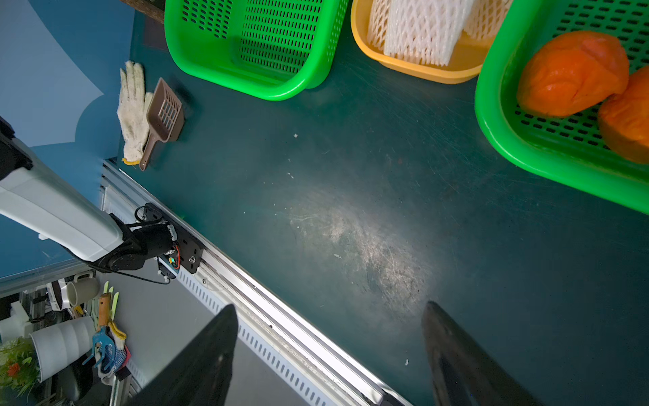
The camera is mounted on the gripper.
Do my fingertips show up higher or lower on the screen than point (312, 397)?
The fingertips are higher in the frame.
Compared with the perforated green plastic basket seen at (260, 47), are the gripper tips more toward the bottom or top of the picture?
The gripper tips are closer to the bottom edge than the perforated green plastic basket seen at (260, 47).
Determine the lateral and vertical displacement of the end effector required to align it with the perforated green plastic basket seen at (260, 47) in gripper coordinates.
The gripper should go 0.11 m left and 0.12 m up.
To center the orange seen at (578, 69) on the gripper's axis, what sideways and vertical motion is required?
In gripper coordinates, pointing the fingers straight at the orange seen at (578, 69) calls for a shift of 0.20 m right and 0.09 m up.
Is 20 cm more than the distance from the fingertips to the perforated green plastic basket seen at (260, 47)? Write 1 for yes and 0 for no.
0
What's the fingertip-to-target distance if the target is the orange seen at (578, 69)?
The gap is 0.25 m.
